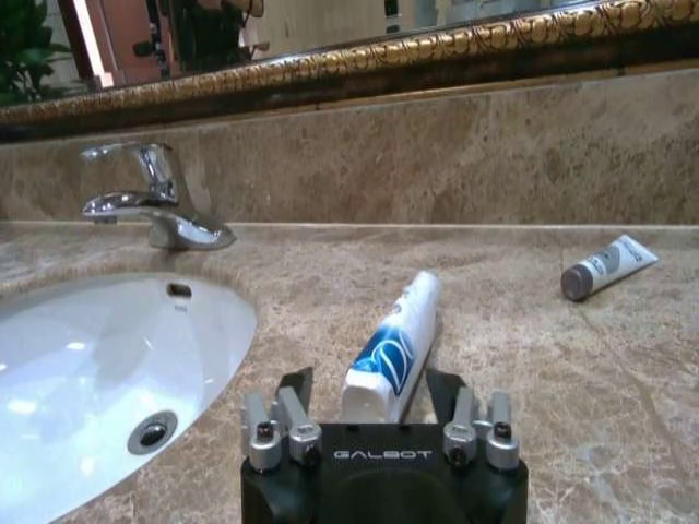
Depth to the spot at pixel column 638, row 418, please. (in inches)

That's 8.3 inches.

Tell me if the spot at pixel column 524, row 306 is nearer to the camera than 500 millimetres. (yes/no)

Yes

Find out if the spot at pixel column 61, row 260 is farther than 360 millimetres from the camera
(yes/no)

Yes

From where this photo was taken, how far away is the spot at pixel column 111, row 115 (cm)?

About 59.3 centimetres from the camera.

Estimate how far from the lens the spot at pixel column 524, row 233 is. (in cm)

The camera is 42.5 centimetres from the spot at pixel column 524, row 233.

